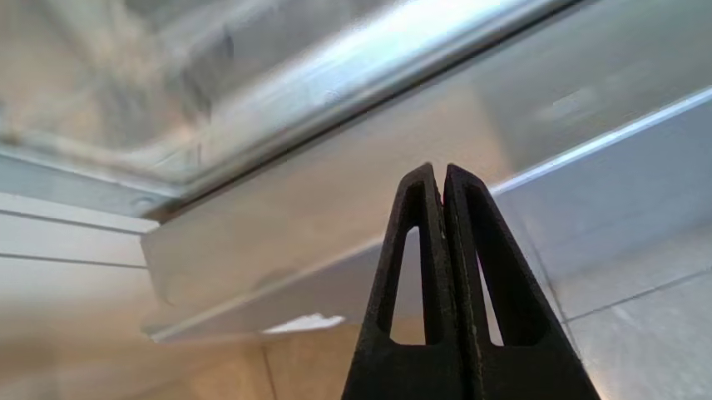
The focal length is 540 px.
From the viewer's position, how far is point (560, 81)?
22.9 cm

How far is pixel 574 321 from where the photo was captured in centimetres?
92.9

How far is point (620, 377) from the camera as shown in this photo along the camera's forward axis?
88.7 centimetres

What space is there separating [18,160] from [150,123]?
2.13 inches

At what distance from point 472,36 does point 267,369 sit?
1036mm

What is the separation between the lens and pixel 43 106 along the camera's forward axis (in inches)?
8.87

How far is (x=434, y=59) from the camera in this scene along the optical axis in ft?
0.810

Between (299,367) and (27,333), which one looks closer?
(27,333)

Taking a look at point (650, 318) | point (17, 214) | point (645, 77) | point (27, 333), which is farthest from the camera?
point (650, 318)

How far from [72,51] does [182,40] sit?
0.136 ft

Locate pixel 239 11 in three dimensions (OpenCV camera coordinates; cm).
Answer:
(-4.7, -7.7, 22.2)

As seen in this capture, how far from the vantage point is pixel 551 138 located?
0.748ft

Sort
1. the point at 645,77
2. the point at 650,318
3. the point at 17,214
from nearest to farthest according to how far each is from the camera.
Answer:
the point at 645,77
the point at 17,214
the point at 650,318

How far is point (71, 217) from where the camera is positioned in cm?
33.1

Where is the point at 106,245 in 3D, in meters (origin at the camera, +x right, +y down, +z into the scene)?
(-0.172, 0.031, 0.382)

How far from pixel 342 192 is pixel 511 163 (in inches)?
3.15

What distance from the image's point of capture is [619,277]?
91.1cm

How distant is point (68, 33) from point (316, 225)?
0.128 meters

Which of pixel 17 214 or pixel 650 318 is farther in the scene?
pixel 650 318

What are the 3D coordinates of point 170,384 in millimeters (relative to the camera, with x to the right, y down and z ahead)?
(-412, 407, 1215)

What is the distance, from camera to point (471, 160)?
23.9 centimetres

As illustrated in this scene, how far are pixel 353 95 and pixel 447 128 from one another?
4.8 cm

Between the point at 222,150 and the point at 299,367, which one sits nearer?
the point at 222,150
